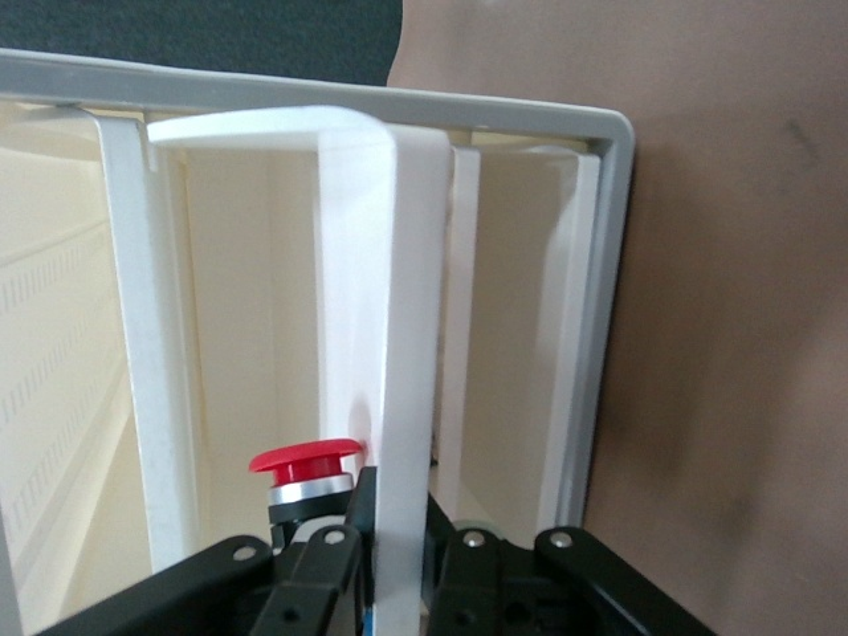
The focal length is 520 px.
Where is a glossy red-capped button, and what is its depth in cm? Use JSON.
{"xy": [313, 460], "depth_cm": 16.1}
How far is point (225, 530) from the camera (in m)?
0.321
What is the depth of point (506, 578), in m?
0.104
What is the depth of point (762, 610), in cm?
19.7
